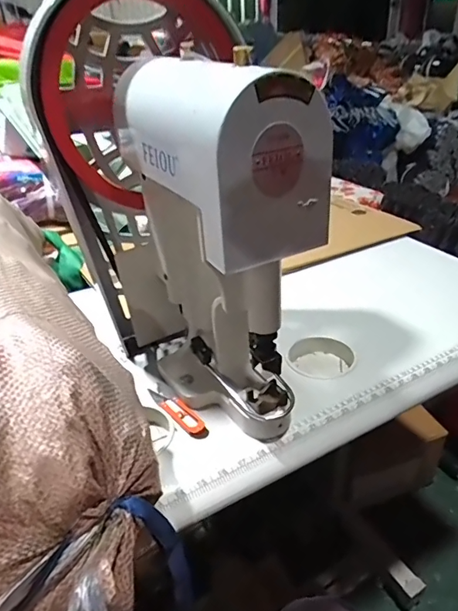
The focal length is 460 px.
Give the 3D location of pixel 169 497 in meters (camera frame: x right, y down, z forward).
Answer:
(-0.062, 0.203, 0.478)

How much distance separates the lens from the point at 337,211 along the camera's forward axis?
1.138 m

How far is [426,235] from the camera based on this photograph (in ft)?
4.456

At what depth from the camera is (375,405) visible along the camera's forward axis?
22.56 inches

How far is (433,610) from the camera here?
37.43 inches

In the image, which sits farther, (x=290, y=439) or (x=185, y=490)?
(x=290, y=439)

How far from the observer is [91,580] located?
328mm

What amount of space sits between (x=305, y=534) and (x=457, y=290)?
68.2cm

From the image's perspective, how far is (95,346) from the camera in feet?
1.593

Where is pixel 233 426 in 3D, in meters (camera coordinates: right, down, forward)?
(0.006, 0.148, 0.552)

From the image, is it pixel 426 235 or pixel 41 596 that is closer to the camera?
pixel 41 596

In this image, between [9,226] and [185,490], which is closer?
[185,490]

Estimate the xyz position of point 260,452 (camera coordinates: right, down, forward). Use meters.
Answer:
(0.038, 0.170, 0.518)

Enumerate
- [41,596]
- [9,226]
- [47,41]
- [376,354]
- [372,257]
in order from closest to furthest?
[41,596], [47,41], [9,226], [376,354], [372,257]

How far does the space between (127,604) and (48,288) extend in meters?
0.328

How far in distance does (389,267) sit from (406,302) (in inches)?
3.80

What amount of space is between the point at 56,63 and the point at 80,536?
0.452 m

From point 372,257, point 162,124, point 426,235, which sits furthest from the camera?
point 426,235

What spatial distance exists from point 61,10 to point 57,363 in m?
0.349

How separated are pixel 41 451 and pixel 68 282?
628mm

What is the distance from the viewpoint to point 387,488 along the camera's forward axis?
1.140 m

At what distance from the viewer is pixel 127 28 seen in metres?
0.561

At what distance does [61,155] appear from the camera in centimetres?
54.1
